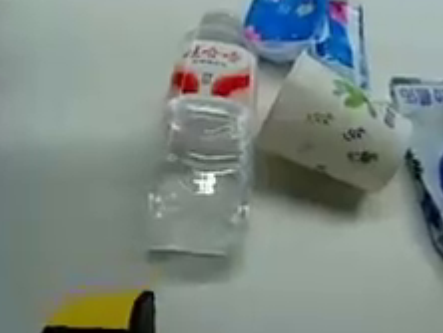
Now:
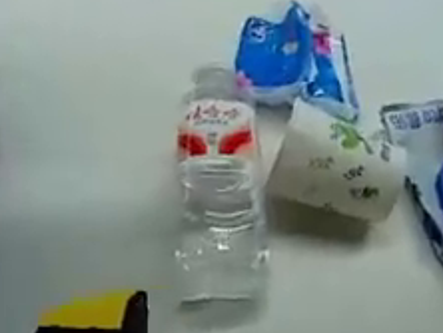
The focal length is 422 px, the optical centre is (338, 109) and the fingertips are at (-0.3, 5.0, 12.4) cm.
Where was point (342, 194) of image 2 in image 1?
[338, 156]
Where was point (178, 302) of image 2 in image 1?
[145, 250]
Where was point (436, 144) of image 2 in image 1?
out of view
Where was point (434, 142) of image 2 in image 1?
[442, 121]
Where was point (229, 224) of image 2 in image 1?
[211, 168]
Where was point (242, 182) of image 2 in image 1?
[232, 128]
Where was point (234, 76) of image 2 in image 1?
[242, 28]
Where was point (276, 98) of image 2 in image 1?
[282, 55]
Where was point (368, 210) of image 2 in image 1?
[364, 177]
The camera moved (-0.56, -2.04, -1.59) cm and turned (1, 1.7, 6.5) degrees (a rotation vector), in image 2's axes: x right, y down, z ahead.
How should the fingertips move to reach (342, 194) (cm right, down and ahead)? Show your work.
In image 1: (338, 156)
Lens distortion: small
With the camera's turn undone = (338, 156) rotated by (-1, -1.7, -6.5) degrees = (331, 164)
Shift in y = 164 - 194 = -30 px
Pixels from centre = 164 - 109 = 55 px
Depth = (focal length · move down - pixels from centre · move ahead) / shift = (422 · (-2.04) - 55 · (-1.59)) / (-30) = (-860.88 - (-87.45)) / (-30) = -773.43 / (-30) = 25.8 cm
Right of the camera = (x - centre x) · depth / focal length = (342 - 338) · 25.8 / 422 = 0.2 cm
Down from the camera = (y - centre y) · depth / focal length = (194 - 109) · 25.8 / 422 = 5.2 cm
Offset = (right, down, depth) - fingertips = (0.2, 5.2, 25.8) - (-0.3, 5.0, 12.4) = (0.5, 0.2, 13.4) cm
Between the fingers? no
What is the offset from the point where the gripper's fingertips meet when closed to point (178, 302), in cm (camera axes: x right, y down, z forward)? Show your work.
In image 1: (145, 250)
Lens distortion: too large to triangulate
Depth ≈ 20.8 cm
Right of the camera ≈ -9.0 cm
Down from the camera ≈ 10.8 cm
Offset = (right, down, depth) - fingertips = (-9.0, 10.8, 20.8) - (-0.3, 5.0, 12.4) = (-8.7, 5.8, 8.4) cm
Between the fingers? no
